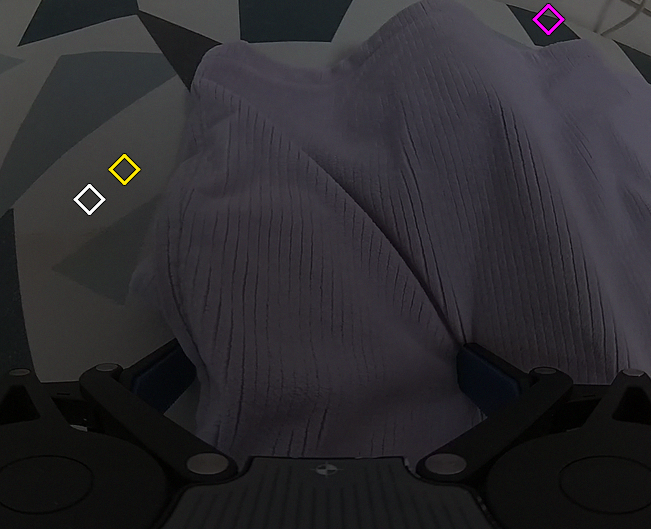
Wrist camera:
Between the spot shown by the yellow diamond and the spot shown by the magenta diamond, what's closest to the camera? The spot shown by the yellow diamond.
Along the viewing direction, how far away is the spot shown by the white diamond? ~0.173 m.
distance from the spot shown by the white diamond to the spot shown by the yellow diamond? ~0.023 m.
